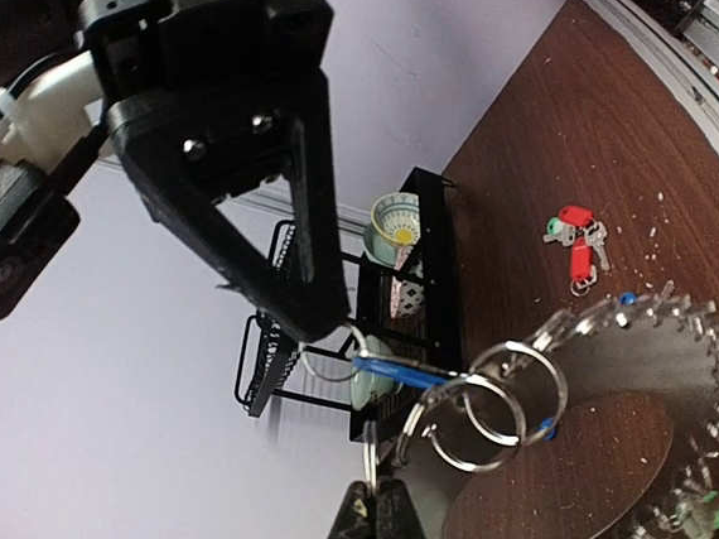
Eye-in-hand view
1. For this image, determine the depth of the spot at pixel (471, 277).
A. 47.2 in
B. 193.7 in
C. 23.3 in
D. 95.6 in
C
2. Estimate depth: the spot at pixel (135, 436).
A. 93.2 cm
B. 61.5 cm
B
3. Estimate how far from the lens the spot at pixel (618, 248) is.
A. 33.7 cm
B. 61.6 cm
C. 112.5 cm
A
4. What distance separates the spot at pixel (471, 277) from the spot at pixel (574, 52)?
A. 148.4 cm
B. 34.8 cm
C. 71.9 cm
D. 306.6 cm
B
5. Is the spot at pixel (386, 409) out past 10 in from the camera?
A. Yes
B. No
A
